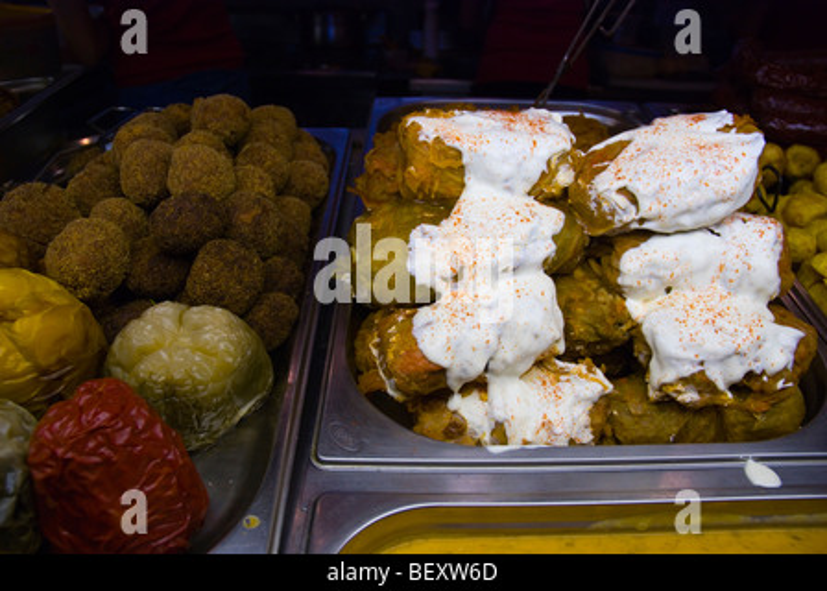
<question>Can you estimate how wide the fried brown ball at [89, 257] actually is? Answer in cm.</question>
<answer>5.6</answer>
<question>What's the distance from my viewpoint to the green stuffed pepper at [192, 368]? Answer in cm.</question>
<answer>44.3</answer>
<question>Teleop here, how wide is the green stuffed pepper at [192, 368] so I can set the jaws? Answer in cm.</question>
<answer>9.4</answer>
